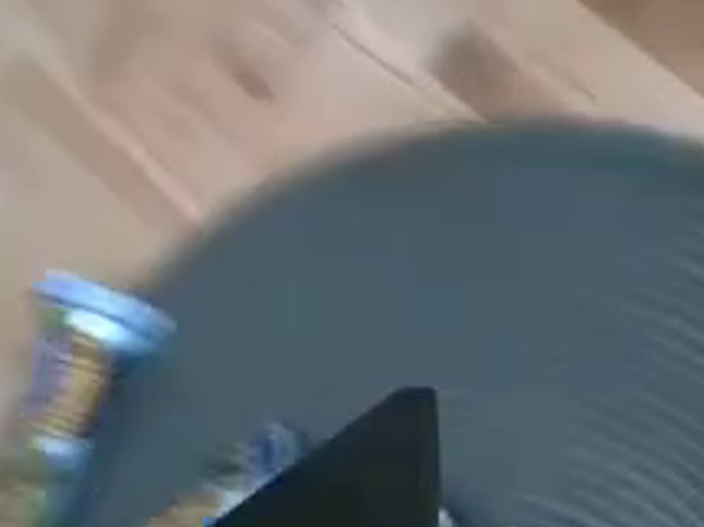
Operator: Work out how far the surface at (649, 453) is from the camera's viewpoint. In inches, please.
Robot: I'd say 11.2 inches.
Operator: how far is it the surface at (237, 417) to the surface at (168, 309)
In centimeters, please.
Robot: My estimate is 4.6 centimeters.
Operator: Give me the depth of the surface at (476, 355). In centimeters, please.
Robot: Its depth is about 31.3 centimeters.
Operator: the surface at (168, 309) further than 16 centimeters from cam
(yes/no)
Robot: yes
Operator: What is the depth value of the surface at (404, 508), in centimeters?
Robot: It's roughly 8.7 centimeters from the lens.
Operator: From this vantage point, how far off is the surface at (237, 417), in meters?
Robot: Its depth is about 0.355 meters.
